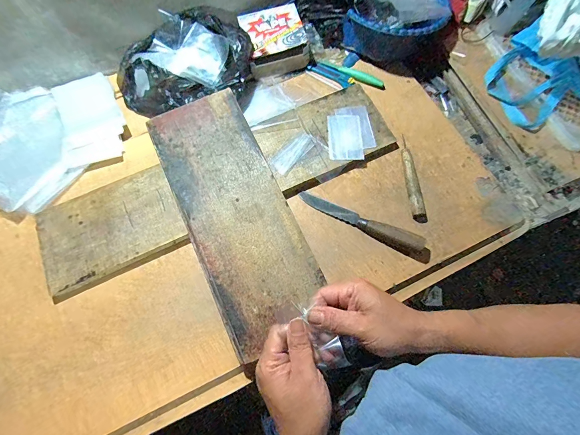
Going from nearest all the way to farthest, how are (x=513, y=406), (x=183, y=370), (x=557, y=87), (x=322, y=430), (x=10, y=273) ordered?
(x=513, y=406) → (x=322, y=430) → (x=183, y=370) → (x=10, y=273) → (x=557, y=87)

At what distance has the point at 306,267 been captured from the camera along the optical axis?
0.515m

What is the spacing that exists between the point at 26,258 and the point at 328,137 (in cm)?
62.3

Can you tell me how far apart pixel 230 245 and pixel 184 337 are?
0.174 meters

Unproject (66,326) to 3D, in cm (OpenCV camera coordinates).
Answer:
(-38.8, 19.0, 52.0)

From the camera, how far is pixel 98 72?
693 millimetres

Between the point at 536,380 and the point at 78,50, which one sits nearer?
the point at 536,380

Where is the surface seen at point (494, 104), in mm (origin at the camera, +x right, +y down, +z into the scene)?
(436, -241, 641)

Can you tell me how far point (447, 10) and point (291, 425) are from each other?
31.66 inches

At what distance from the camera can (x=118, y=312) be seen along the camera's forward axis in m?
0.528

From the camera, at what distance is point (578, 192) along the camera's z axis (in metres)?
0.615

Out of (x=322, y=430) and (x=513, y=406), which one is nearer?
(x=513, y=406)

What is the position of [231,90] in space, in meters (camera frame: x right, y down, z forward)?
(-0.118, -0.256, 0.604)

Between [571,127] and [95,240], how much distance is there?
0.956 m

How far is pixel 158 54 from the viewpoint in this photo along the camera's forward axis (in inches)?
24.63

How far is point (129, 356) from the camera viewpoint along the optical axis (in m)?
0.504

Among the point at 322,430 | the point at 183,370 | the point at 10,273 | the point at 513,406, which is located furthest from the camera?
the point at 10,273

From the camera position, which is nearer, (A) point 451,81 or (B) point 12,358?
(B) point 12,358

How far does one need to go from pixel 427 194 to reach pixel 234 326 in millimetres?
437

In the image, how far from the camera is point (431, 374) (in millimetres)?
277

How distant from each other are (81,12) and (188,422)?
787 mm

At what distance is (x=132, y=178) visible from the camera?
23.24 inches

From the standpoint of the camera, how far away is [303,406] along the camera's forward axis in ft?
0.944
